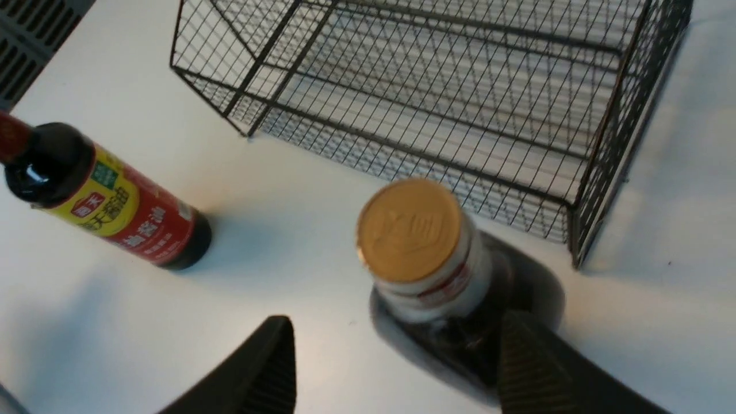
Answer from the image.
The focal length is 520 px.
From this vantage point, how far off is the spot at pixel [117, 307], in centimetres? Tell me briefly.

In this image, the depth of the spot at pixel [117, 307] is roughly 50.5 centimetres.

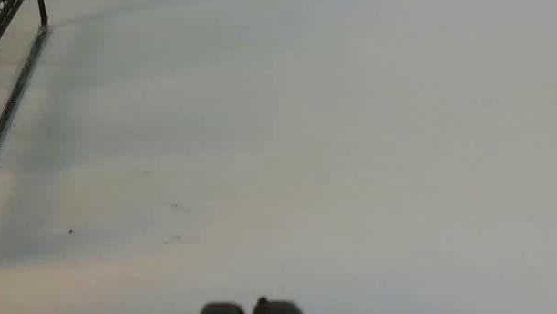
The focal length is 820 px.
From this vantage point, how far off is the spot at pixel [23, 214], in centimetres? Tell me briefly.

In this image, the depth of the spot at pixel [23, 214] is roughly 36.0 centimetres.

